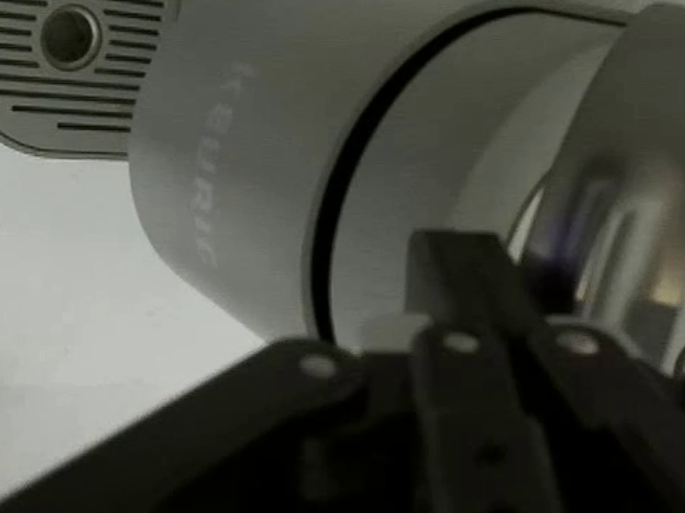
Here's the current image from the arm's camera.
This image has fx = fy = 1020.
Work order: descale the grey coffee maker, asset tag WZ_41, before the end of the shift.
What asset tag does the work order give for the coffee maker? WZ_41
What is the direct line distance between the spot at pixel <660, 54> and the spot @ <677, 144>? As the crow flies, the spot at pixel <660, 54> to the spot @ <677, 144> is 0.8 inches.
Find out if the spot at pixel <660, 54> is farther than 10 inches from the camera no
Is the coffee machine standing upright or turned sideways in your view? turned sideways
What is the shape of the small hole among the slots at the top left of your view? Round
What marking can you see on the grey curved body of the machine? It has the word KEURIG on it in pale letters.
camera to the spot at pixel <512, 83> distance pls The photo places the spot at pixel <512, 83> at a depth of 8.0 inches.
What's the camera depth reading for the spot @ <677, 144>? The camera is separated from the spot @ <677, 144> by 7.2 inches.
